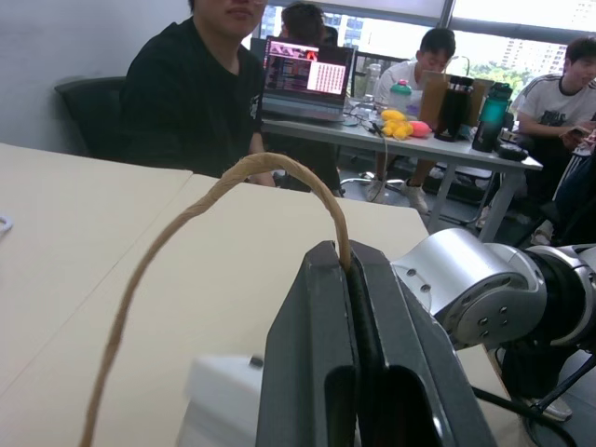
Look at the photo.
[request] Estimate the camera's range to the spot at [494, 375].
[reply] It's roughly 34.7 centimetres from the lens.
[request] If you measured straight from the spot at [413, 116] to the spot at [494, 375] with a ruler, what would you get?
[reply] It's about 118.9 centimetres.
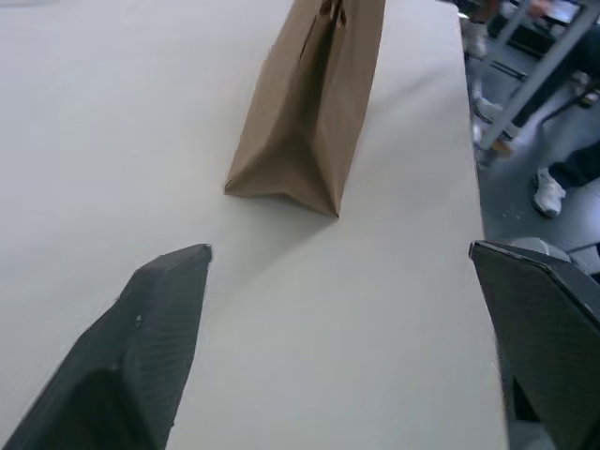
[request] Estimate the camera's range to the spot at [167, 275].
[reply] It's roughly 7.3 centimetres from the lens.
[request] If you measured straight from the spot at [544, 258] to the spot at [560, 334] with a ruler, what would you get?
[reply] It's about 1.7 centimetres.
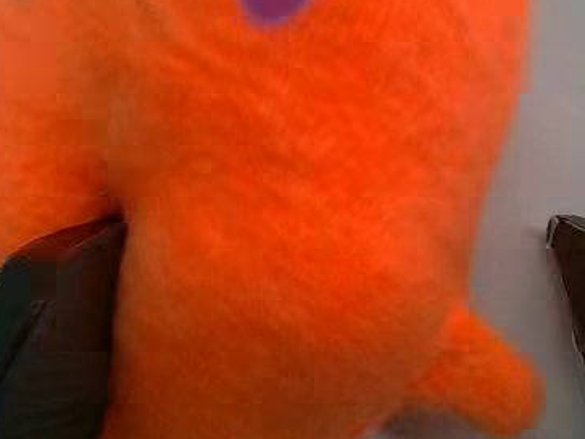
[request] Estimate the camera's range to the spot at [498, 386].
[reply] It's roughly 8.7 centimetres from the lens.
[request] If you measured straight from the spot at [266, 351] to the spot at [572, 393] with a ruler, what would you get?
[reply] It's about 5.1 centimetres.
